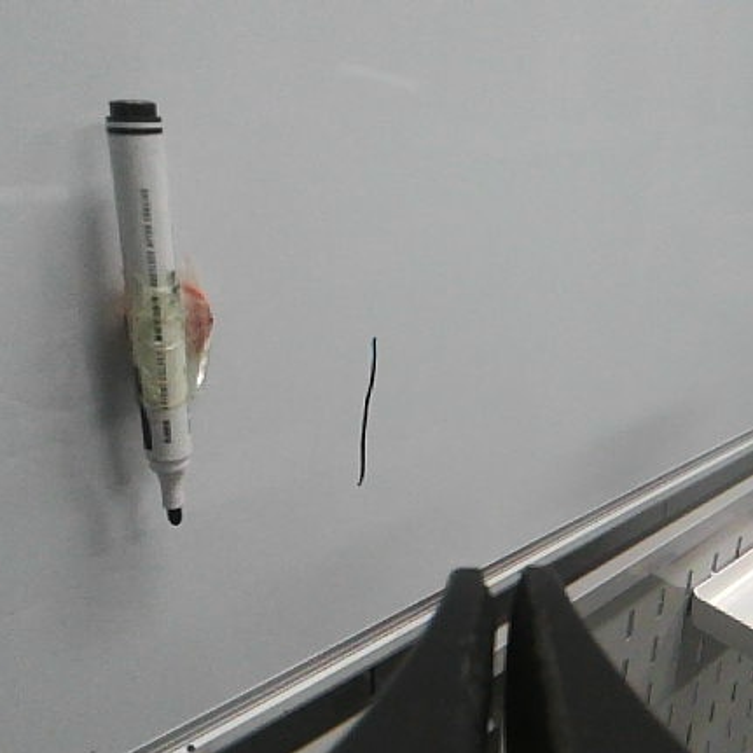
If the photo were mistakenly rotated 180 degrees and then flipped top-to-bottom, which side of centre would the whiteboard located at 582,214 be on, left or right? Left.
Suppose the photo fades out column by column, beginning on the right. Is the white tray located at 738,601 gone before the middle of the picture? Yes.
